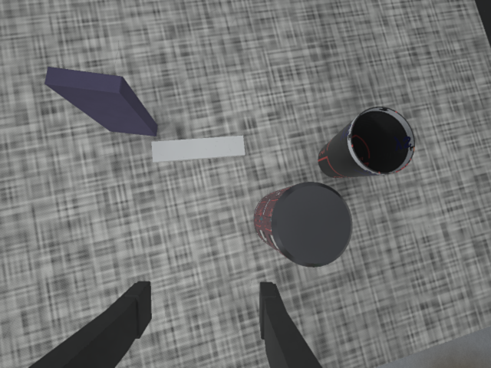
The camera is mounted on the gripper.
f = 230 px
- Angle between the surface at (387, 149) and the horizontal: 84°
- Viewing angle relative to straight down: 9°
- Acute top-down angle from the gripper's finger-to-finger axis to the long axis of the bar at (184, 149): 7°
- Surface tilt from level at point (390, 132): 85°
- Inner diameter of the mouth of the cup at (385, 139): 6.6 centimetres
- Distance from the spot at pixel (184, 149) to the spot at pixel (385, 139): 24.0 centimetres
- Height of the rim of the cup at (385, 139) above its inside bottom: 9.4 centimetres
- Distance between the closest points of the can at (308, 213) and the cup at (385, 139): 4.1 centimetres
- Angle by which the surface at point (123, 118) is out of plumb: 0°
